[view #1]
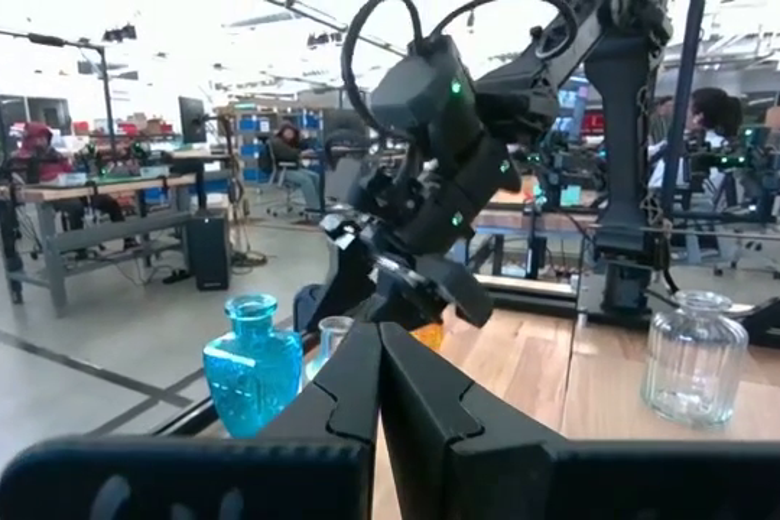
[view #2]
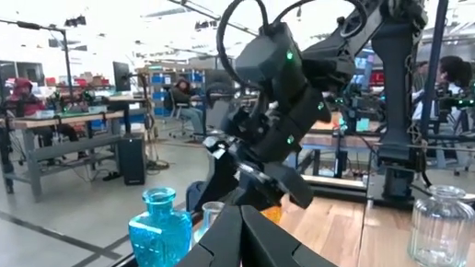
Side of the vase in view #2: right.
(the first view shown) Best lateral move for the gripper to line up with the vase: right.
